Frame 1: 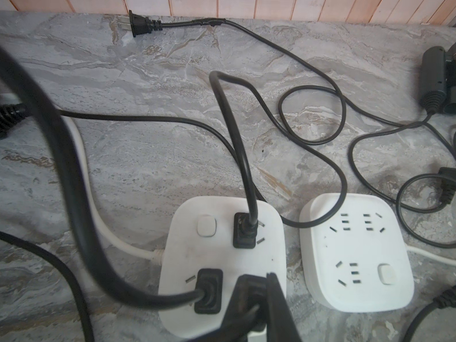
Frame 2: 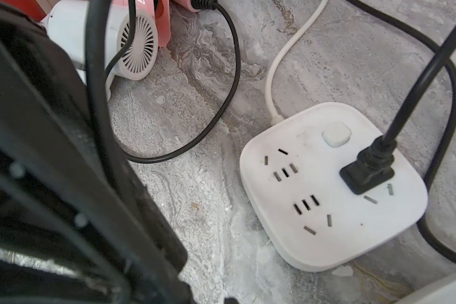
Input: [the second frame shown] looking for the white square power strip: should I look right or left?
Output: right
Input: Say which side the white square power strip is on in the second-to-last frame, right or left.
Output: right
